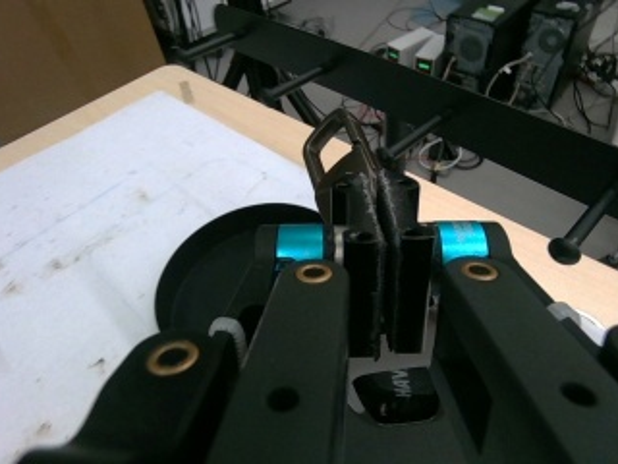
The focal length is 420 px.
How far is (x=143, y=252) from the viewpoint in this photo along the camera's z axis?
1.261 feet

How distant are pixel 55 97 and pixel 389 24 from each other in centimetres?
153.9

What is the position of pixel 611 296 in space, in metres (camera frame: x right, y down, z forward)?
(0.240, 0.052, 0.316)

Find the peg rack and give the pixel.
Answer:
(468, 120)

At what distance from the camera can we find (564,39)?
1254mm

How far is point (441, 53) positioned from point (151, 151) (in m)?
1.214

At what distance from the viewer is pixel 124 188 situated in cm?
44.8

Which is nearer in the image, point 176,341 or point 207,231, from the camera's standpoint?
point 176,341

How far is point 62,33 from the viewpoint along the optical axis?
1469mm

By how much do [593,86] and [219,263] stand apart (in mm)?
1744

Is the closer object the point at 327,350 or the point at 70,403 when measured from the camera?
the point at 327,350

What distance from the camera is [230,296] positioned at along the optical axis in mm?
339

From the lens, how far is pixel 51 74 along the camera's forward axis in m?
1.521

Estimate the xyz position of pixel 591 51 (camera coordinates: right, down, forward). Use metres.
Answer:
(1.099, -0.702, 1.546)

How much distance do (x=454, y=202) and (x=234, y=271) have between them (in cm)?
21.8

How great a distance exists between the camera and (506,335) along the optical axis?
2.29 inches

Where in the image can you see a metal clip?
(338, 149)

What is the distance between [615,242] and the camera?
1082 millimetres

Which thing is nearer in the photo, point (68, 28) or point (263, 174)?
point (263, 174)
